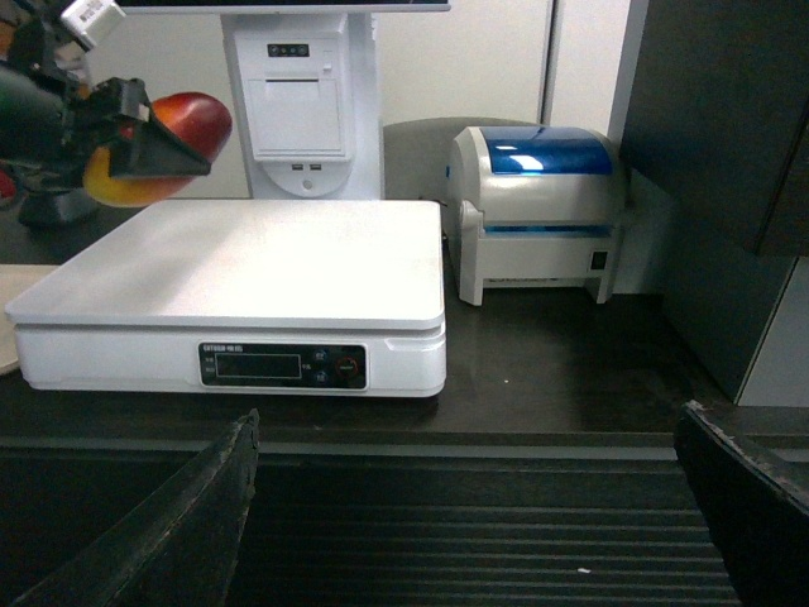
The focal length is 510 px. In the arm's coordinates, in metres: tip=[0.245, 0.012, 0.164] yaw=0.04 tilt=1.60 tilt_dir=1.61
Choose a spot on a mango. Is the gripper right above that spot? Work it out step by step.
Mango: pixel (191, 120)
Going straight down, the gripper lands: below the picture
Offset right in the picture ≈ -0.158 m
Offset up in the picture ≈ 0.276 m
Picture right, in the arm's axes = (cos(yaw), sin(yaw)) = (cos(0.04), sin(0.04)) = (0.999, 0.040)
Picture up, in the arm's axes = (-sin(yaw), cos(yaw)) = (-0.040, 0.999)
Move = offset right · picture right + offset up · picture up = -0.158 · (0.999, 0.040) + 0.276 · (-0.040, 0.999) = (-0.169, 0.269) m
New position = tip + move = (0.245, 0.012) + (-0.169, 0.269) = (0.076, 0.281) m
Distance to move = √((-0.169)² + 0.269²) = 0.318 m
Lined up (within 0.02 m)? 0.318 ≥ 0.02, so no
